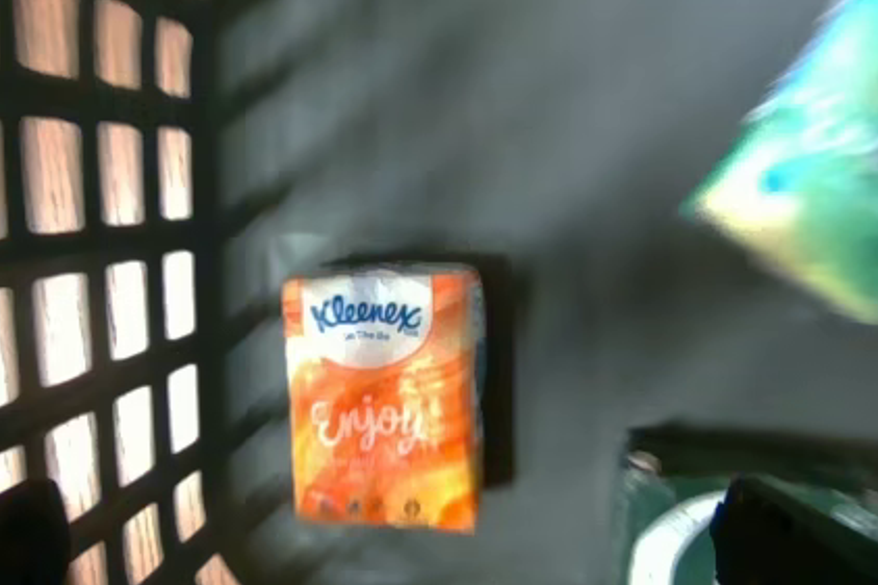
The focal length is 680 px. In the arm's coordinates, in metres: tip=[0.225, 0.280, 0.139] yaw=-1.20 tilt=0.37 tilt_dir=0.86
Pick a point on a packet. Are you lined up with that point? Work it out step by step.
Packet: at (385, 323)
Going straight down, the gripper lands at: (438, 365)
Gap right in the image ~ -0.015 m
Gap up in the image ~ 0.011 m
Image right, in the arm's axes = (cos(yaw), sin(yaw)) = (cos(-1.20), sin(-1.20)) = (0.362, -0.932)
Image up, in the arm's axes = (-sin(yaw), cos(yaw)) = (0.932, 0.362)
Move = gap right * image right + gap up * image up = -0.015 * (0.362, -0.932) + 0.011 * (0.932, 0.362) = (0.005, 0.018) m
Target = tip + move = (0.225, 0.280) + (0.005, 0.018) = (0.230, 0.298) m
Length of the move = sqrt(0.005**2 + 0.018**2) = 0.019 m
Lined up (within 0.02 m)? 0.019 < 0.02, so yes
